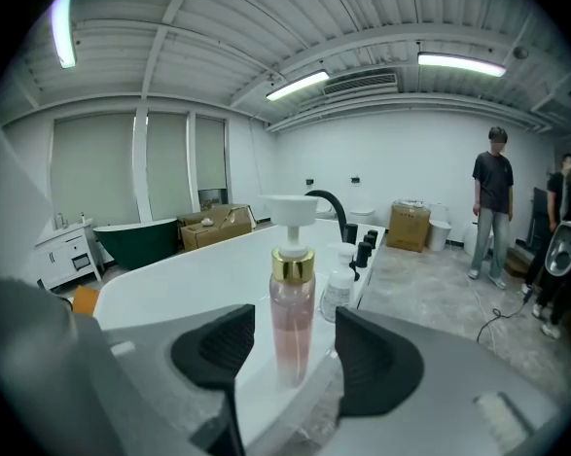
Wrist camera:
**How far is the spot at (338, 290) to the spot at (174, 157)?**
3.42 m

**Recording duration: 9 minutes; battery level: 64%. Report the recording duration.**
9 minutes.

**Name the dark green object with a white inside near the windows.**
It looks like a freestanding bathtub.

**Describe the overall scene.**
A wide-angle view shows a bright room with white walls, a ribbed ceiling and a grey floor, with a gripper in the foreground around a pump bottle. Cardboard boxes and bathroom fixtures sit along the walls. People are standing on the right side.

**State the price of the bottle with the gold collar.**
Can't tell from the photo.

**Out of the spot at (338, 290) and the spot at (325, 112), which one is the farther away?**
the spot at (325, 112)

